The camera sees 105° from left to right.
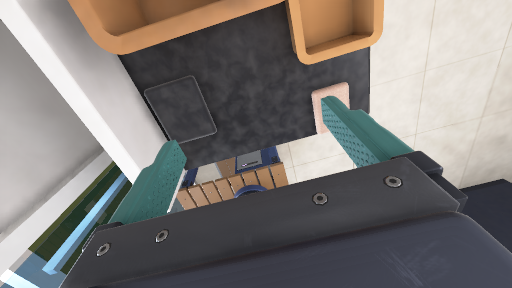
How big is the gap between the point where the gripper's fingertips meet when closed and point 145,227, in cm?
9.8

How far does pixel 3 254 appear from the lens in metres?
0.589

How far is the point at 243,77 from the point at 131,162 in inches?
16.90

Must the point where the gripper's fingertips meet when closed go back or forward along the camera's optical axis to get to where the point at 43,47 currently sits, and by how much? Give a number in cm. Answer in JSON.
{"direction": "forward", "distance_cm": 25.5}

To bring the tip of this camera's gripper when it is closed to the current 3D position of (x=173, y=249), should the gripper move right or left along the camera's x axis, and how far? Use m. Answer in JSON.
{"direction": "left", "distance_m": 0.019}

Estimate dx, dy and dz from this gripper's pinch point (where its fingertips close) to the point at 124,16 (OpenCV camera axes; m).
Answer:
(-0.299, -0.284, 0.308)

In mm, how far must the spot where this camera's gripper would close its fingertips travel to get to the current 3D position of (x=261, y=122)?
615

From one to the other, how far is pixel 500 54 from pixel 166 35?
8.167ft

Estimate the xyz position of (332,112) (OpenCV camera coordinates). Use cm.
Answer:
(4.7, -1.9, 12.3)

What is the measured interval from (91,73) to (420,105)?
226.3 cm

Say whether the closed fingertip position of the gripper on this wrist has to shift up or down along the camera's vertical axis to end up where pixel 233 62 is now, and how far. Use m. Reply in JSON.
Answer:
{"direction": "up", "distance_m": 0.256}

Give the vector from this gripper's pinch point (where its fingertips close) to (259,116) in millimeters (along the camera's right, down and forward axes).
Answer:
(18, -93, 597)

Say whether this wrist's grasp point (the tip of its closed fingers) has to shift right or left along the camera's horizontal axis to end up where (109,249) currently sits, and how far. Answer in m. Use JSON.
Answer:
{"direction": "left", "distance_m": 0.042}

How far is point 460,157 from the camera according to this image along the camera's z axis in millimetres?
2095

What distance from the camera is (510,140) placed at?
2027 millimetres

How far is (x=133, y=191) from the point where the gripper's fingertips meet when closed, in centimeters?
8.4

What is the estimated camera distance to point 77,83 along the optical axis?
0.450 meters

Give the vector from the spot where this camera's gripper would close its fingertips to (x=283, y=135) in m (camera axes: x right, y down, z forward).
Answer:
(0.115, -0.024, 0.645)

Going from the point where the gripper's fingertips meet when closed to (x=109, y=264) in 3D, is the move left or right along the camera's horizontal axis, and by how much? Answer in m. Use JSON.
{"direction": "left", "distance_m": 0.039}

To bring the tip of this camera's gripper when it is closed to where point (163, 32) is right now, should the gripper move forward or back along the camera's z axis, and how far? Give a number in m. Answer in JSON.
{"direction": "forward", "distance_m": 0.239}
